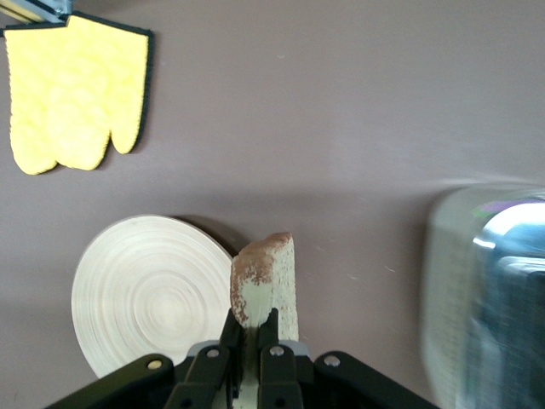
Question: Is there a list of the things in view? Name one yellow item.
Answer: Mitt

Question: Let me know the depth of the plate at <149, 294>. Answer in millimeters. Number only.
Answer: 496

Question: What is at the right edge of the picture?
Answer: It is a blurry, clear, shiny container-like object with something bluish inside.

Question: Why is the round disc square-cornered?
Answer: It isn't; the disc is round with no corners.

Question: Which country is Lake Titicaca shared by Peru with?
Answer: Peru shares Lake Titicaca with Bolivia.

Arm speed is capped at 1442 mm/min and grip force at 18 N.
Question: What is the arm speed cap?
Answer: 1442 mm/min

